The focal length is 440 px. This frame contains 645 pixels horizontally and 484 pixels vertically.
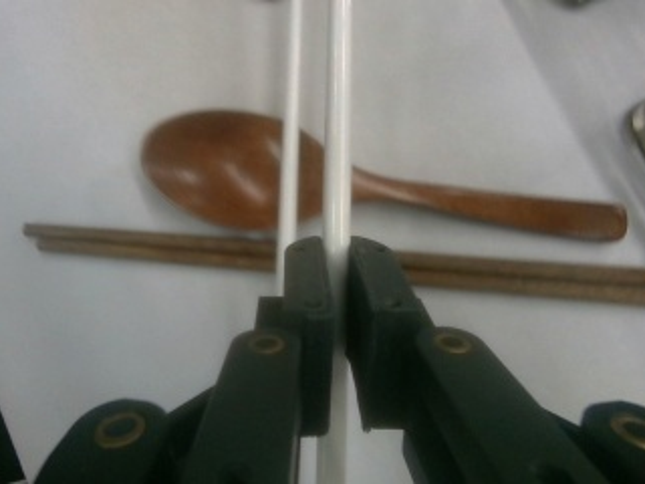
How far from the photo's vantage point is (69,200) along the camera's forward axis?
0.494 feet

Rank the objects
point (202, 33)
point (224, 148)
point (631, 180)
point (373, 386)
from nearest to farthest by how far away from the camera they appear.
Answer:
point (373, 386)
point (224, 148)
point (202, 33)
point (631, 180)

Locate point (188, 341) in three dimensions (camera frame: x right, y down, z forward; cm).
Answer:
(-4.7, 3.5, 15.1)

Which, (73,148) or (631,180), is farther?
(631,180)

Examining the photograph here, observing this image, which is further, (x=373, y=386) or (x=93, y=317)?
(x=93, y=317)

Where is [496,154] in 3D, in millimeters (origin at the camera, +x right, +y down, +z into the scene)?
(70, -35, 181)

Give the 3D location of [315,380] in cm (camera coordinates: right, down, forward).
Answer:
(-0.1, 2.3, 7.3)

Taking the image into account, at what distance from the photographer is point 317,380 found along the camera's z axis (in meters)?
0.074

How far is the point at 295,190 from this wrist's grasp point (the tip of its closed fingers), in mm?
45

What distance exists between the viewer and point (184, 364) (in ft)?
0.493

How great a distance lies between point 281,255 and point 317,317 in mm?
80

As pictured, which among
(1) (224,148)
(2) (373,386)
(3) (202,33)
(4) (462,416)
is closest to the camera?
(4) (462,416)

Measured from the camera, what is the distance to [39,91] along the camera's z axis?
0.154 meters

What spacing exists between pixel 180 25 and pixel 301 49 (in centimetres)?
4.8

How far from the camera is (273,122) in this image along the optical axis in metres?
0.154

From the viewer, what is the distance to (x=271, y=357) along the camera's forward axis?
0.215 feet

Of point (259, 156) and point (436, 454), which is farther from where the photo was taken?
point (259, 156)

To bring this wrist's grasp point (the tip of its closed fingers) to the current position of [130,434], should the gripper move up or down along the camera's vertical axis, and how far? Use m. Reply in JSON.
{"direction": "down", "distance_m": 0.017}

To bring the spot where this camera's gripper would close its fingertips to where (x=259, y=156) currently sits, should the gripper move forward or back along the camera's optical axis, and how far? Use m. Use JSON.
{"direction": "forward", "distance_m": 0.034}

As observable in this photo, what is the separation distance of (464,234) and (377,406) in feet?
0.368

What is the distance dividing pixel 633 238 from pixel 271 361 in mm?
183

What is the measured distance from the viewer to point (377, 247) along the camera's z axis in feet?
0.316

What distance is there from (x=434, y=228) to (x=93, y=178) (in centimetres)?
12.8

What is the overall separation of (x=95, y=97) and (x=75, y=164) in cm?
2.6

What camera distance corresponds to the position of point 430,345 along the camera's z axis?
70 millimetres

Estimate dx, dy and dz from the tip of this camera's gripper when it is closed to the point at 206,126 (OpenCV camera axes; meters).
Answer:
(-0.041, -0.045, 0.032)

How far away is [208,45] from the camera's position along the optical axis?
16.7 cm
